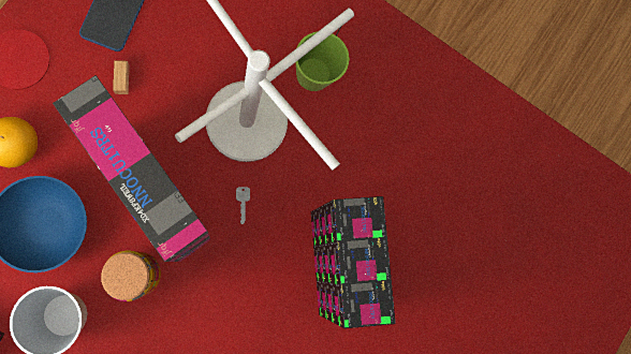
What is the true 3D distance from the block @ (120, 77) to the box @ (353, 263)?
0.44 metres

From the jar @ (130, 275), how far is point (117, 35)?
0.38 metres

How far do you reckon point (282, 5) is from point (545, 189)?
0.50 metres

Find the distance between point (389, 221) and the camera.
1.03 metres

